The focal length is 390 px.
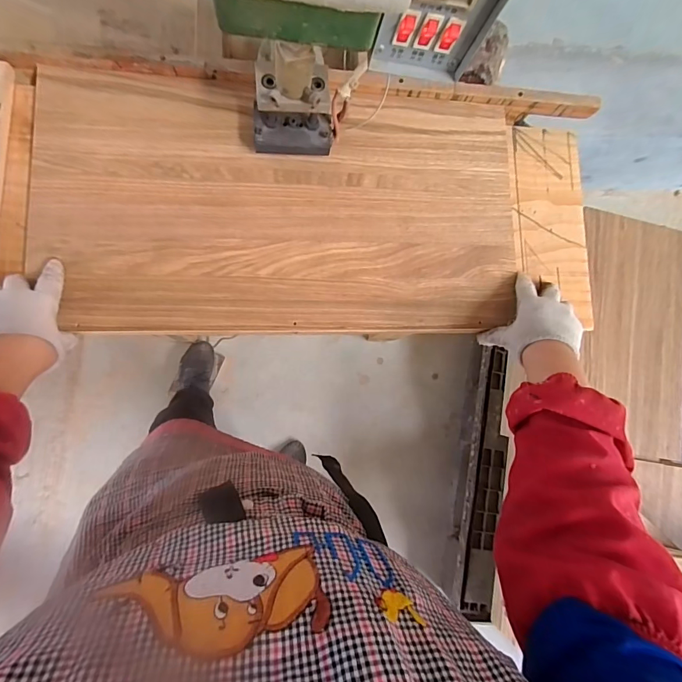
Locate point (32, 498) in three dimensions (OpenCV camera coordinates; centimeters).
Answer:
(-90.0, 45.9, 113.2)

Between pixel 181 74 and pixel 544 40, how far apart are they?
48.76 inches

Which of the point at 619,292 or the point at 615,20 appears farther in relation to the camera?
the point at 615,20

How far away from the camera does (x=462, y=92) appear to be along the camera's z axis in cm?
56.1

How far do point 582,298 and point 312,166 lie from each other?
438 mm

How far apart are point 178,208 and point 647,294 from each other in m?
1.16

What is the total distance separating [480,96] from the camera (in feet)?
1.86

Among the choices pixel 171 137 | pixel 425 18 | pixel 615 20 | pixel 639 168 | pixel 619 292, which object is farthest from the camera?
pixel 639 168

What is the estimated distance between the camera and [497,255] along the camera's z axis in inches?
21.96

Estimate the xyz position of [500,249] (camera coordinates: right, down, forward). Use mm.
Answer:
(230, -132, 559)

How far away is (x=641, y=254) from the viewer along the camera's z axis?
103.1 centimetres

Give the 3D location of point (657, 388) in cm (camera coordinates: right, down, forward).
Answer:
(82.9, 12.4, 101.6)

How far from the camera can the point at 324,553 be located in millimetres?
257

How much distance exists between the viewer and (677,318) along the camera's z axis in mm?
1033

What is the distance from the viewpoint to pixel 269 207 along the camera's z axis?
0.51m

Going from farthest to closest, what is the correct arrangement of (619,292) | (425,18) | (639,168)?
(639,168) > (619,292) > (425,18)

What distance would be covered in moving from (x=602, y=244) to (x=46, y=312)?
3.943ft

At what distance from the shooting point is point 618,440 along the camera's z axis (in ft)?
1.22

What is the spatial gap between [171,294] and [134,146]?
0.19 m

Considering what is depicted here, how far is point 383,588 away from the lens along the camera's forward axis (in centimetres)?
24.5

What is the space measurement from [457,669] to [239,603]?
12.3 centimetres

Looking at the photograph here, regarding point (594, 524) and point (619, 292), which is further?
point (619, 292)

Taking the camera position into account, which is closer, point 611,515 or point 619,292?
point 611,515
